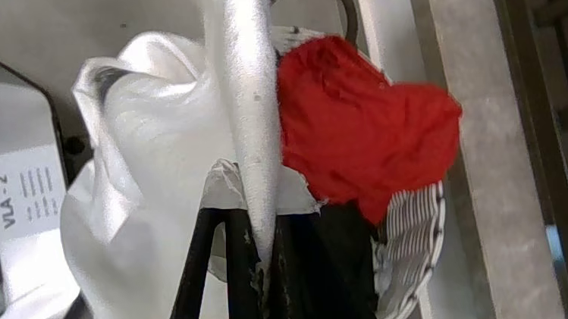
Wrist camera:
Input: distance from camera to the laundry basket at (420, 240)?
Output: 58.2 cm.
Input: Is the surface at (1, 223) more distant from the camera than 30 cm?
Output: Yes.
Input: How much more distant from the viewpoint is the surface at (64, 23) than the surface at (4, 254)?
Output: 29.7 cm.
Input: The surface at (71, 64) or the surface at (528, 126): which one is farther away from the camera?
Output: The surface at (71, 64).
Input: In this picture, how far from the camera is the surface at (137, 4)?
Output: 86.7 cm.
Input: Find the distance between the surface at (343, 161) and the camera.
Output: 52.8 cm.
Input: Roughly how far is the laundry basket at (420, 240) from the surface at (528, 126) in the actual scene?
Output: 22.0 cm.
